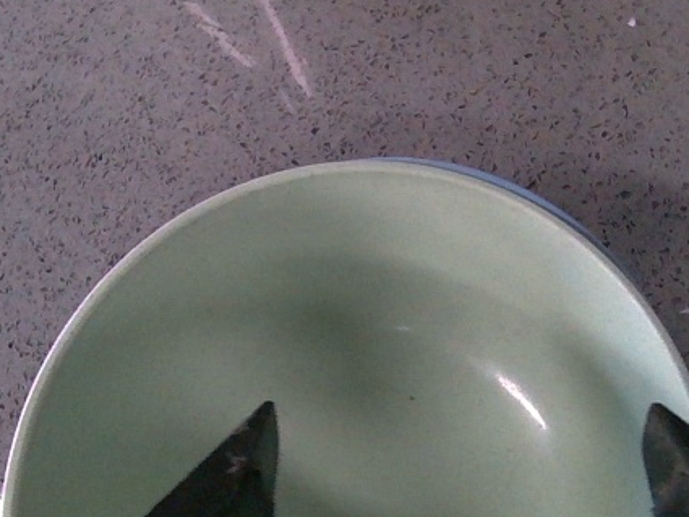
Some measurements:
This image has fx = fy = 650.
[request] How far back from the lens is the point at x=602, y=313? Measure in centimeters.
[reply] 13.7cm
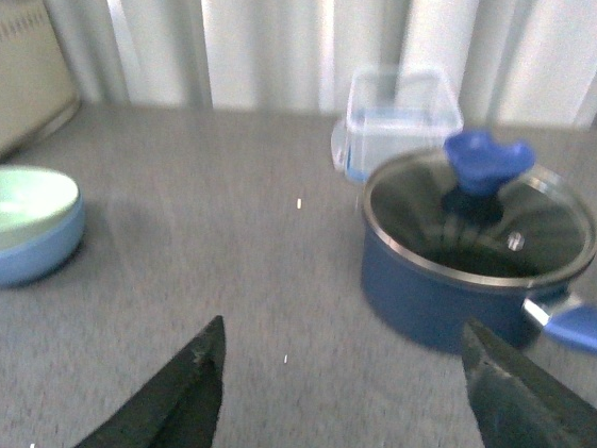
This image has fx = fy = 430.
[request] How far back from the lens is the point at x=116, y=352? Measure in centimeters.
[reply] 33.4cm
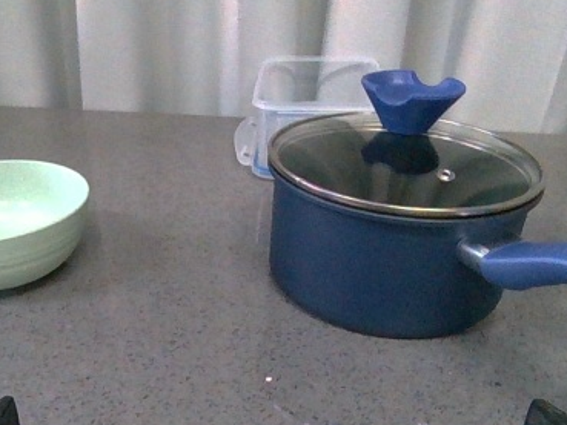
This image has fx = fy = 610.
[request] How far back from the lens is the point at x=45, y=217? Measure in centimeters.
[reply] 46.2cm
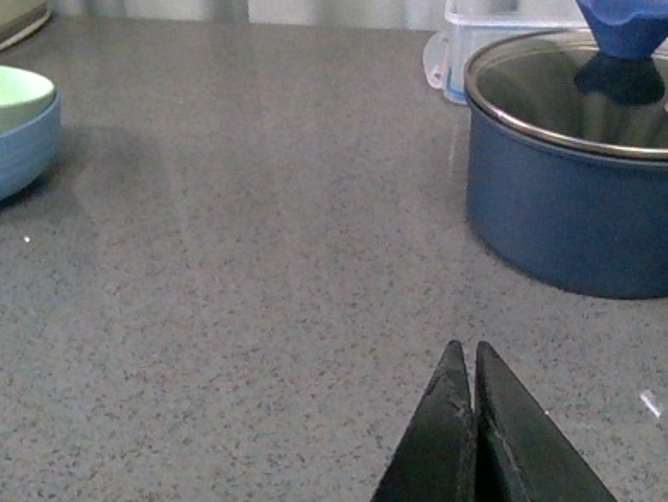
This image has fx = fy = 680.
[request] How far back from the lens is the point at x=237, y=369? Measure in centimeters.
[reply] 32.4cm
